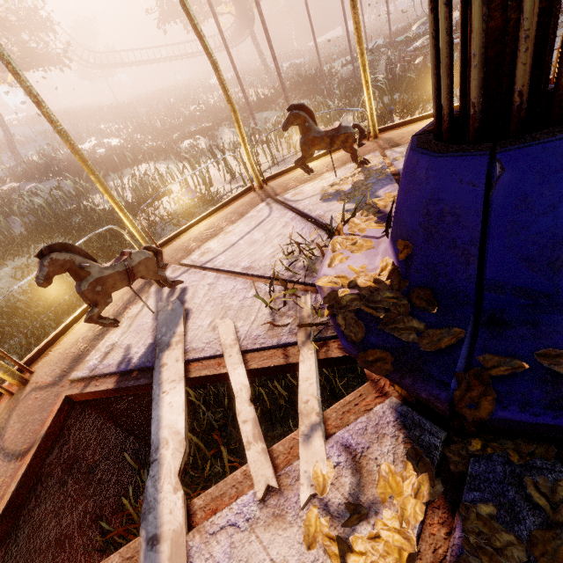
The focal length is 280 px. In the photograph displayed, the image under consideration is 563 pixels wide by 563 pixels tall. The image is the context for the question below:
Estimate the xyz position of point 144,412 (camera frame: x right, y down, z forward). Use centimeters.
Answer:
(-157, 150, 322)

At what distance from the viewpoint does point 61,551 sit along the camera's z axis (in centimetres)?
205

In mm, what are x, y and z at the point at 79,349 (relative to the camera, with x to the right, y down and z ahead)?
(-1993, 673, 2779)

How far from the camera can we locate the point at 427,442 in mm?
1202

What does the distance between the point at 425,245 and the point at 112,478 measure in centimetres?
333

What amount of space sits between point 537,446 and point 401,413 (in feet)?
1.60

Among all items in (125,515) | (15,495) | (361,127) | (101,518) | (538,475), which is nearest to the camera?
(538,475)

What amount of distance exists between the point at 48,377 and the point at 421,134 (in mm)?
3381

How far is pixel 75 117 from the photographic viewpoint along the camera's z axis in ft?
113

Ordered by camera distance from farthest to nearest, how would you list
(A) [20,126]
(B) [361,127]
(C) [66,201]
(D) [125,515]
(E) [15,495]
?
1. (A) [20,126]
2. (C) [66,201]
3. (B) [361,127]
4. (D) [125,515]
5. (E) [15,495]

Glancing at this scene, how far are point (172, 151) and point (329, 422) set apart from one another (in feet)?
67.4

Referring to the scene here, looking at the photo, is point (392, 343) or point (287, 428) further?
point (287, 428)

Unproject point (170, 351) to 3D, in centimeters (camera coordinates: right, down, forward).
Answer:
(-89, 56, 224)

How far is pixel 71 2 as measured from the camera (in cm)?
6306

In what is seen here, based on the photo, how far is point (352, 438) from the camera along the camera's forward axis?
4.34 feet

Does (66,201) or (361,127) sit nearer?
(361,127)

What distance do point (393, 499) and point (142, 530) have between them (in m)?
1.14

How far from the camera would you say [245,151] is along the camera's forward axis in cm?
413

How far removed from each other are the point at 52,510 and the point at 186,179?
404 inches

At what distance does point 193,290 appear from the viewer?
294cm

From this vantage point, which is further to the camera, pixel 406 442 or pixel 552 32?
pixel 406 442

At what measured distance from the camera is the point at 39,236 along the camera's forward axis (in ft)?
32.9

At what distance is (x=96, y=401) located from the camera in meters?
2.78
